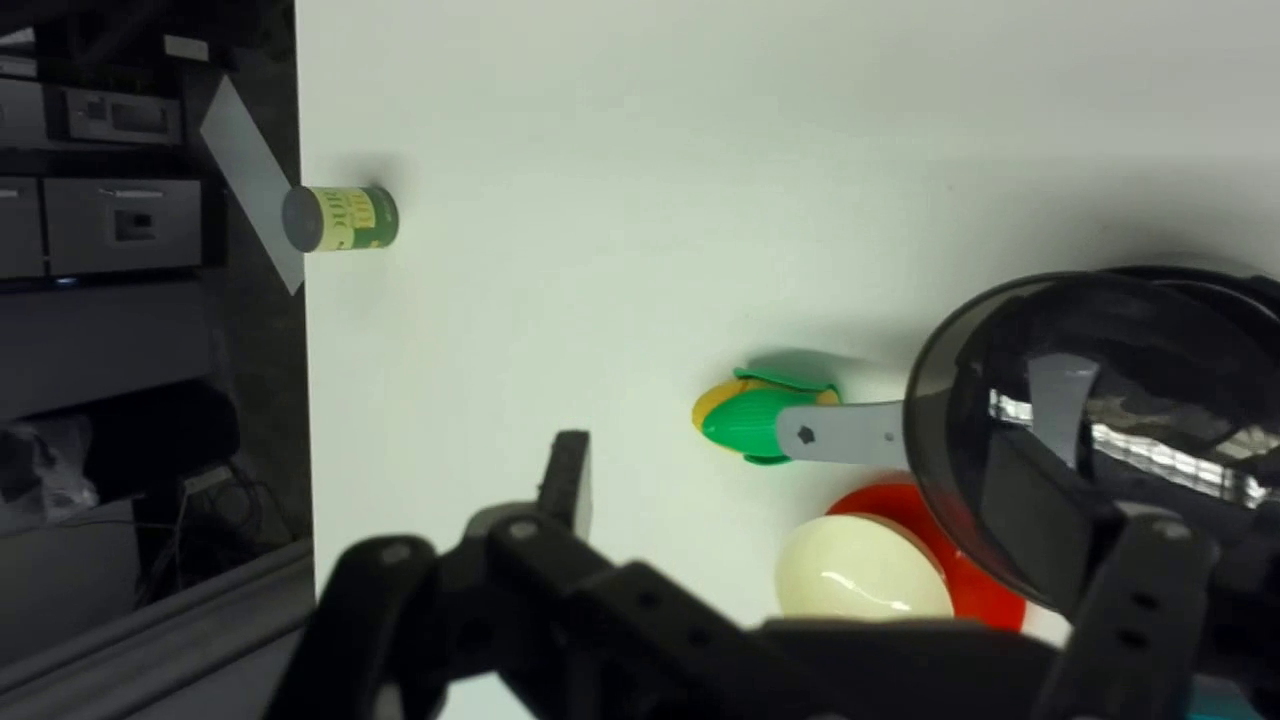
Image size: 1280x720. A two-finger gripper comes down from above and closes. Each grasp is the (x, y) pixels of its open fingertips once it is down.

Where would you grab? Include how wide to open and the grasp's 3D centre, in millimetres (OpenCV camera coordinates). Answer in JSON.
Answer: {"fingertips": [[334, 172], [345, 264]], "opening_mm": 64, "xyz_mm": [-212, -100, 514]}

